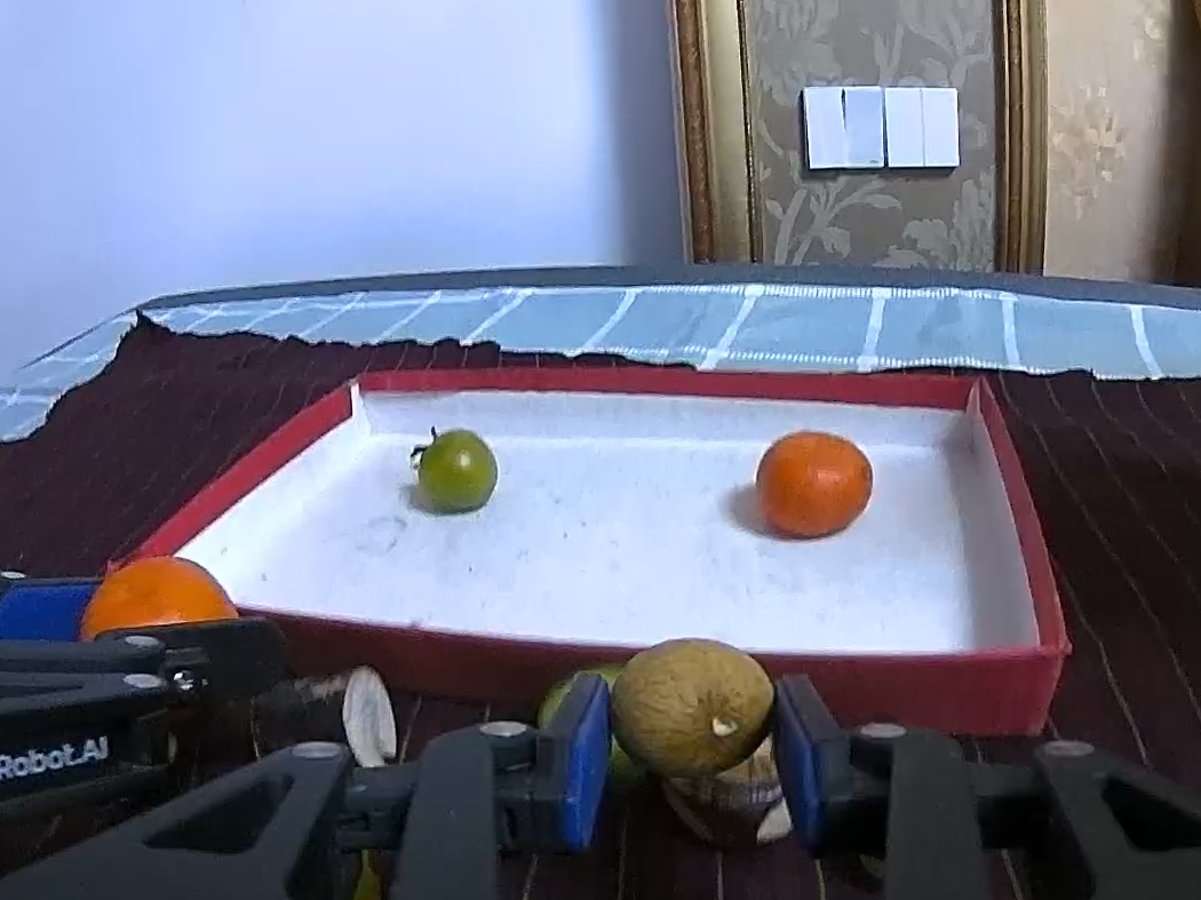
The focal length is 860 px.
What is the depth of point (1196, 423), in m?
0.388
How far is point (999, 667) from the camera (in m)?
0.211
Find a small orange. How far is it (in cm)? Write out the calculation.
Location: (814, 483)
Opposite edges: (755, 485), (873, 485)
Apparent span = 873 - 755 = 118 px
Actual span ~ 4.4 cm
Depth = focal length * actual span / apparent span = 860 * 4.4 / 118 = 32.1 cm
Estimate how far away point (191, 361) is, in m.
0.601
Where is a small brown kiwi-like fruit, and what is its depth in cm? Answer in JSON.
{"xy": [690, 703], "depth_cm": 13.2}
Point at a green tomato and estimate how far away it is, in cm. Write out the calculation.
Location: (458, 471)
Opposite edges: (454, 429), (457, 515)
Apparent span = sqrt((457 - 454)**2 + (515 - 429)**2) = 86 px
Actual span ~ 3.6 cm
Depth = focal length * actual span / apparent span = 860 * 3.6 / 86 = 36.0 cm
